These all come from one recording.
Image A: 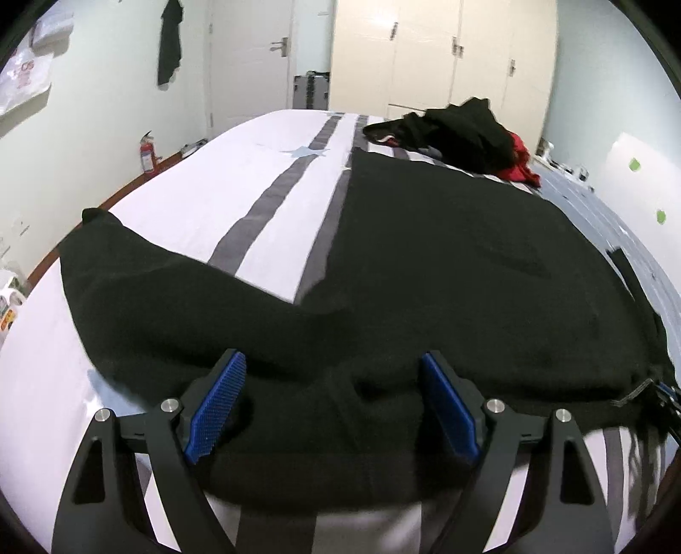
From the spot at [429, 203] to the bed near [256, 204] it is two hundred twenty-seven millimetres.
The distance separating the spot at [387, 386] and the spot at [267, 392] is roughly sixty-six millimetres.
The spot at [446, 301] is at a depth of one hundred ninety-four millimetres.
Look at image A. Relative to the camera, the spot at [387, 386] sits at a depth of one hundred thirty-five millimetres.
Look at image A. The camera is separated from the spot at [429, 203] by three hundred thirty-three millimetres.
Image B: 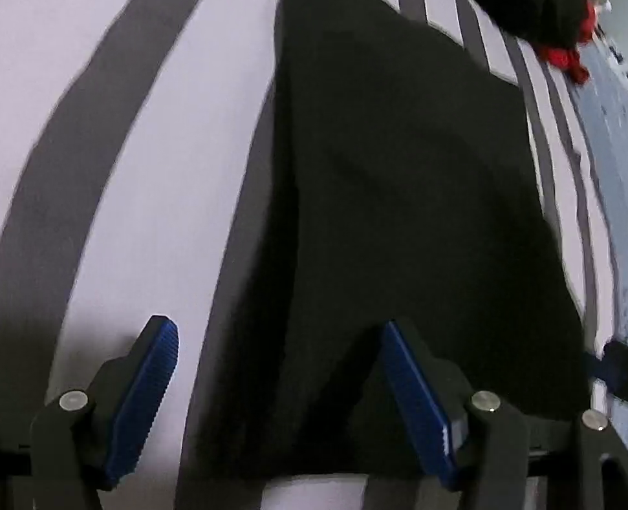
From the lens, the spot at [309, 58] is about two hundred seventeen millimetres away.
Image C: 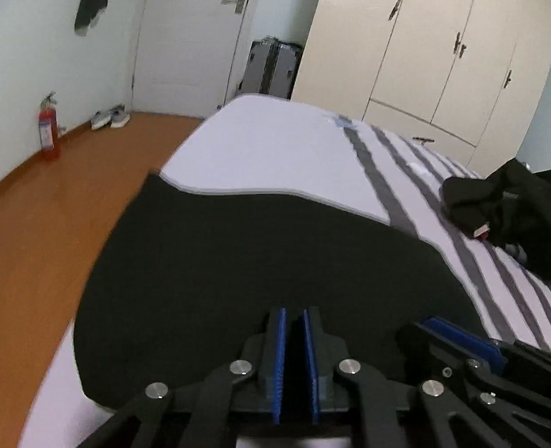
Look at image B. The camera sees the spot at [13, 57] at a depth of one hundred thirty-seven millimetres.
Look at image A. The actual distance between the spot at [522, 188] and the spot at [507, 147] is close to one hundred seventeen millimetres.
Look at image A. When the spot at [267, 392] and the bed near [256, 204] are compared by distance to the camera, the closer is the spot at [267, 392].
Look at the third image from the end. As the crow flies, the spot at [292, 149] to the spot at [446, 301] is four hundred fifty millimetres.
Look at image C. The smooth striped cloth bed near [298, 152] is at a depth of four hundred thirty-six millimetres.
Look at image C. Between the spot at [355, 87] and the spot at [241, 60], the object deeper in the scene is the spot at [241, 60].
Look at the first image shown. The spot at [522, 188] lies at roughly five hundred forty-three millimetres from the camera.
